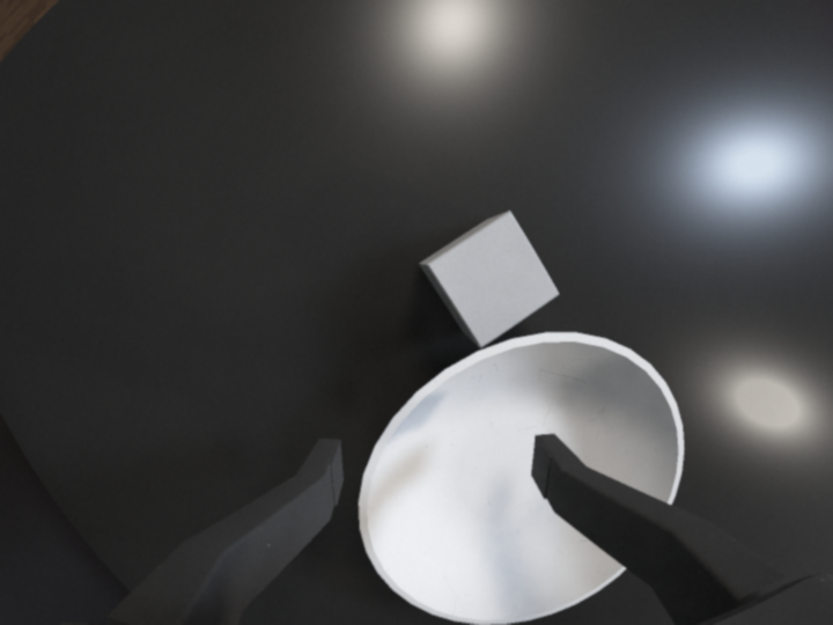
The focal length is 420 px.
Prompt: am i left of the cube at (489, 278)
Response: Yes.

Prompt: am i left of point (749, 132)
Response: Yes.

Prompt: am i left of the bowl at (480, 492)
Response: Yes.

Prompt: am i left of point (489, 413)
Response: Yes.

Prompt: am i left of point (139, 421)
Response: No.

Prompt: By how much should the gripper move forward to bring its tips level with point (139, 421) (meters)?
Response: Around 0.028 m.

